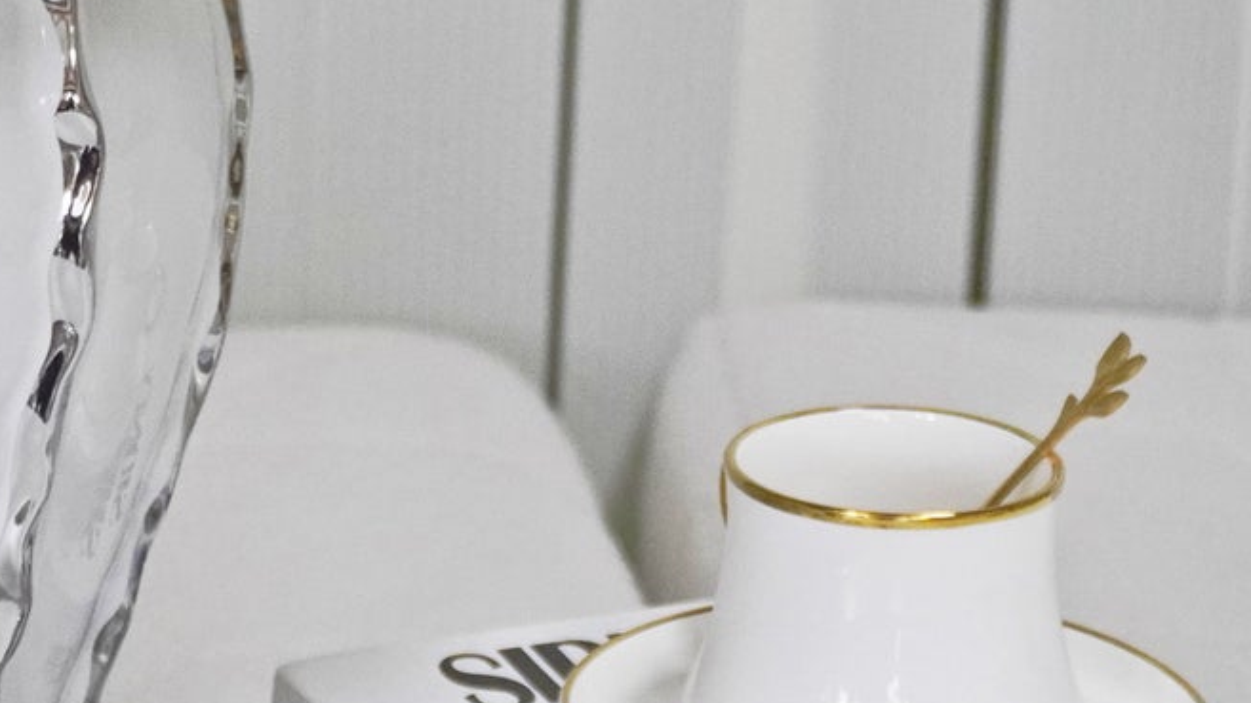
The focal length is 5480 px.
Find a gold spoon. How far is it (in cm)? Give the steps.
Location: (1080, 410)
Endpoints: (991, 505), (1135, 351)
Span in pixels = √((1135 - 991)² + (505 - 351)²) = 211 px
True span ≈ 4.8 cm
Distance = focal length × true span / span in pixels = 5480 × 4.8 / 211 = 124.7 cm
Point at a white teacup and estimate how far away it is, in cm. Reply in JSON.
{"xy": [886, 610], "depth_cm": 118.6}
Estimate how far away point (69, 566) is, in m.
1.18
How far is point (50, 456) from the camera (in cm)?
114.4
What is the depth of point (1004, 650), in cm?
118.9
